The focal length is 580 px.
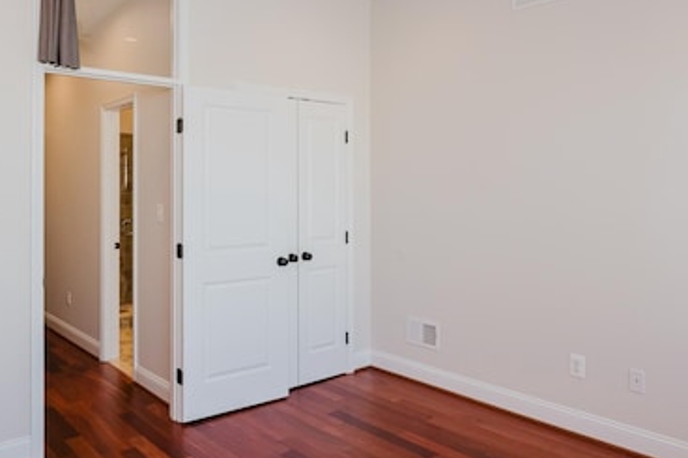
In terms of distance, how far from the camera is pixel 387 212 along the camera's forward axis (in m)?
4.67

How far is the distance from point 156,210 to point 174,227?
41cm

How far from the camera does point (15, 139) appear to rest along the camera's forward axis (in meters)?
2.99

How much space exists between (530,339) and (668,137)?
1.46 meters

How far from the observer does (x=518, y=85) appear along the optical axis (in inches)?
147

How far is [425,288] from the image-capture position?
441cm

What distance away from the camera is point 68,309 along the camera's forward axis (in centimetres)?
551

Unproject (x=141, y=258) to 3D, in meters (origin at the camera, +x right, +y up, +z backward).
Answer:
(-1.53, -0.22, -4.29)

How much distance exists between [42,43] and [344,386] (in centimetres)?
307

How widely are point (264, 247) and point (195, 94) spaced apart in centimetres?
116

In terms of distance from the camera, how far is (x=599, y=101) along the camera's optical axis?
133 inches

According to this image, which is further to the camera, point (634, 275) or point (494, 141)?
point (494, 141)

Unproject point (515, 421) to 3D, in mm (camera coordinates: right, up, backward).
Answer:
(1065, -1194, -3791)

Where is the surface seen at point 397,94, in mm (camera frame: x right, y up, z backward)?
(417, 1077, -4528)

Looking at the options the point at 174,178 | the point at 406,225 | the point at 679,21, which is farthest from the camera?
the point at 406,225

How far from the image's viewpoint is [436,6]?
418cm

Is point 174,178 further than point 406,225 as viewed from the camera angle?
No

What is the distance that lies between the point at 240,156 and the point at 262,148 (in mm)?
191

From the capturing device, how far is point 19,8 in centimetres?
295

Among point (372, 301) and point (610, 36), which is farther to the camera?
point (372, 301)

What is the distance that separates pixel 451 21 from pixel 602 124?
1.35m

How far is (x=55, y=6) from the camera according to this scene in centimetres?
300

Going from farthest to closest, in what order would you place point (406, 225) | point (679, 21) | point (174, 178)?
point (406, 225), point (174, 178), point (679, 21)
